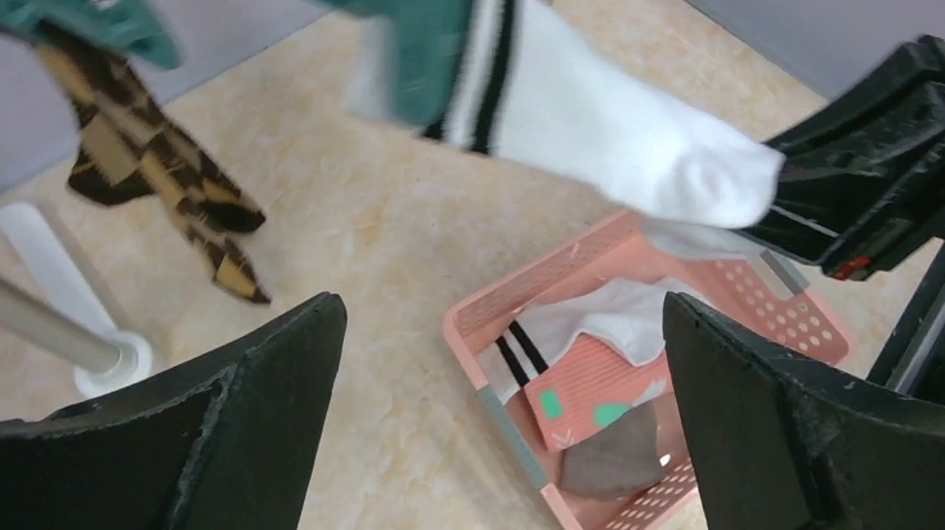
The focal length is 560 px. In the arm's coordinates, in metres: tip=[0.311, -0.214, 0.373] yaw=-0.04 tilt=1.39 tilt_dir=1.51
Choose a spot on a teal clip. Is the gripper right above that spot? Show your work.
Teal clip: at (129, 19)
Spot straight below the gripper: (451, 468)
Gap right in the image ≈ -0.133 m
Gap up in the image ≈ 0.109 m
Image right, in the arm's axes = (cos(yaw), sin(yaw)) = (cos(-0.04), sin(-0.04)) = (0.999, -0.040)
Image up, in the arm's axes = (-sin(yaw), cos(yaw)) = (0.040, 0.999)
Move = gap right × image right + gap up × image up = -0.133 × (0.999, -0.040) + 0.109 × (0.040, 0.999) = (-0.129, 0.114) m
Goal = tip + move = (0.311, -0.214) + (-0.129, 0.114) = (0.182, -0.100) m
Distance to move = √((-0.129)² + 0.114²) = 0.172 m
Lined up (within 0.02 m)? 0.172 ≥ 0.02, so no
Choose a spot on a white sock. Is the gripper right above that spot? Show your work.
White sock: at (550, 111)
Spot straight below the gripper: (451, 468)
Gap right in the image ≈ 0.021 m
Gap up in the image ≈ 0.084 m
Image right, in the arm's axes = (cos(yaw), sin(yaw)) = (cos(-0.04), sin(-0.04)) = (0.999, -0.040)
Image up, in the arm's axes = (-sin(yaw), cos(yaw)) = (0.040, 0.999)
Move = gap right × image right + gap up × image up = 0.021 × (0.999, -0.040) + 0.084 × (0.040, 0.999) = (0.024, 0.083) m
Goal = tip + move = (0.311, -0.214) + (0.024, 0.083) = (0.335, -0.131) m
Distance to move = √(0.024² + 0.083²) = 0.086 m
Lined up (within 0.02 m)? 0.086 ≥ 0.02, so no
